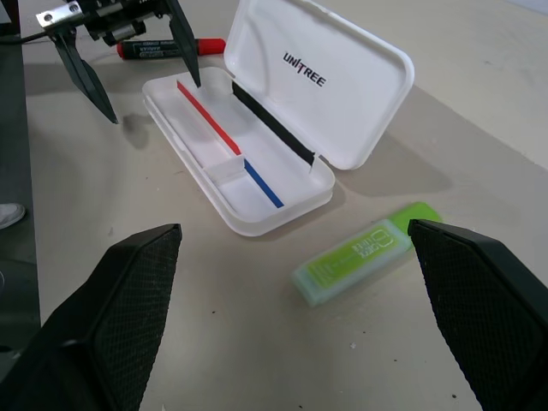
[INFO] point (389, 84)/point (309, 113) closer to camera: Point (389, 84).
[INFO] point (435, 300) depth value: 3.4 inches.
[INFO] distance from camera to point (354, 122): 9.6 inches.
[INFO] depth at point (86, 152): 11.0 inches.
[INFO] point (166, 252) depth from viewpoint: 3.5 inches.
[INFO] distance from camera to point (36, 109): 12.4 inches.
